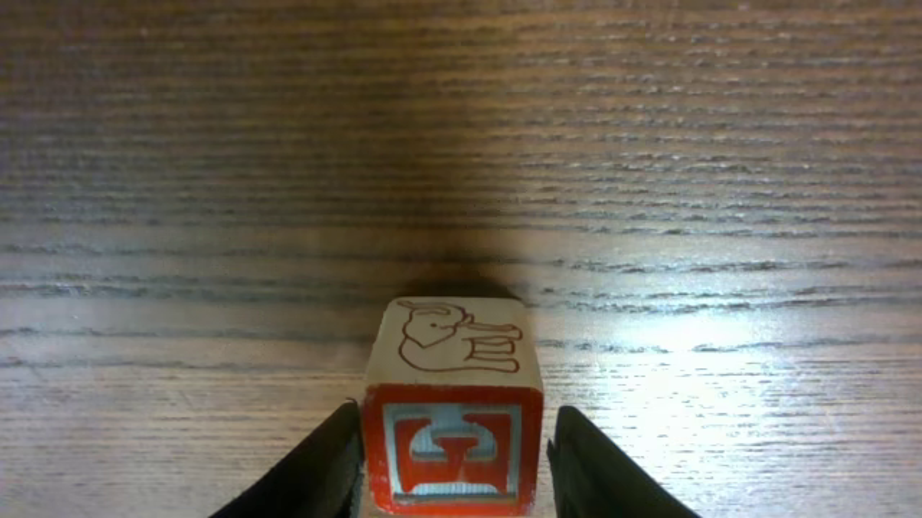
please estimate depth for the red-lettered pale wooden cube 3.1 inches
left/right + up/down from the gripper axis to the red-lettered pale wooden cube left 0.0 inches and up 0.6 inches
